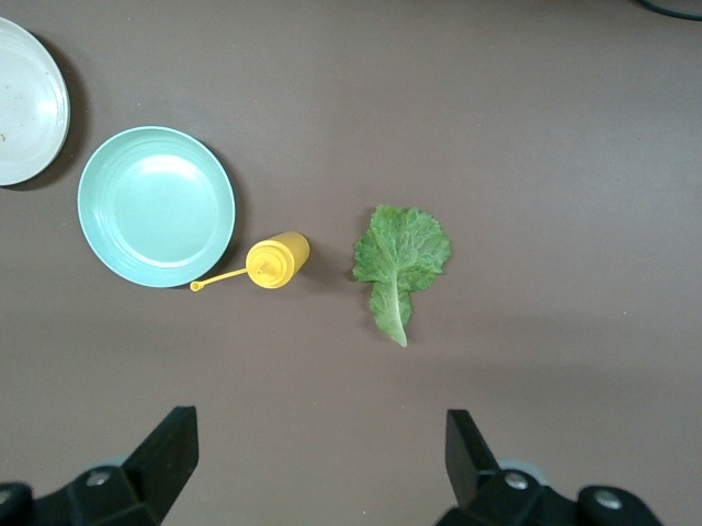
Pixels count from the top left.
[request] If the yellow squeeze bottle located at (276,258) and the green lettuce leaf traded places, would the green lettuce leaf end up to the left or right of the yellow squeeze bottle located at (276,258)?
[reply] left
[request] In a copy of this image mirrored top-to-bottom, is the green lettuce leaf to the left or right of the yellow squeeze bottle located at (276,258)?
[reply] right
